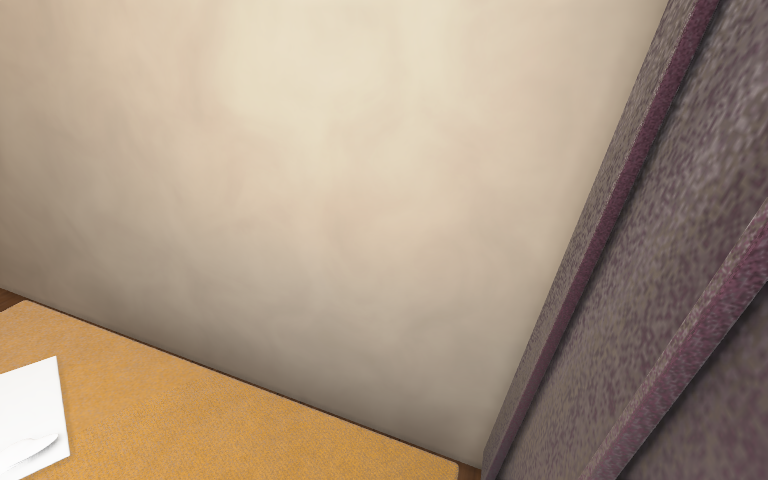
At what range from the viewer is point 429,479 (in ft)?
2.96

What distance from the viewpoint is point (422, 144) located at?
3.606 ft

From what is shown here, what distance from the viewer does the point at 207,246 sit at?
1581 millimetres

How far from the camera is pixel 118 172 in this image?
1.55 metres

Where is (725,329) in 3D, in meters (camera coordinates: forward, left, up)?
(0.318, -0.290, -0.076)

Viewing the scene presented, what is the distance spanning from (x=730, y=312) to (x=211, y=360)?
2.12 meters

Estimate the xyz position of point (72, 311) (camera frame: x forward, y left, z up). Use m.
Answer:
(2.188, 1.822, -0.418)

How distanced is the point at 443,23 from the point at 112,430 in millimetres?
1306

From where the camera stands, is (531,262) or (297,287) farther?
(297,287)

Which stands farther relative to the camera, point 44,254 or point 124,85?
point 44,254

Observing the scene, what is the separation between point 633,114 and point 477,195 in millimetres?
464

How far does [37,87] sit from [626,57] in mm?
2029

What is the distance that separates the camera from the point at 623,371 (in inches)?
19.43

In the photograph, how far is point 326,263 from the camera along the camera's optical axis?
1419mm

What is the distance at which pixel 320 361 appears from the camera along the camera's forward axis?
1689 mm

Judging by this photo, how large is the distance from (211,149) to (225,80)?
0.852 feet

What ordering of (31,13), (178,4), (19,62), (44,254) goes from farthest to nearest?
(44,254) → (19,62) → (31,13) → (178,4)

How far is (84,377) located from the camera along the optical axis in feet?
3.41

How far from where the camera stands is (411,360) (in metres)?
1.51

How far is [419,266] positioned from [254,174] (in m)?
0.67

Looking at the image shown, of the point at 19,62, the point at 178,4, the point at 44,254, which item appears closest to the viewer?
the point at 178,4

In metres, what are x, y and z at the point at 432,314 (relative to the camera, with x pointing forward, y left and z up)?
(1.370, -0.178, -0.273)

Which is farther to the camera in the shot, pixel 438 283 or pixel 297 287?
pixel 297 287
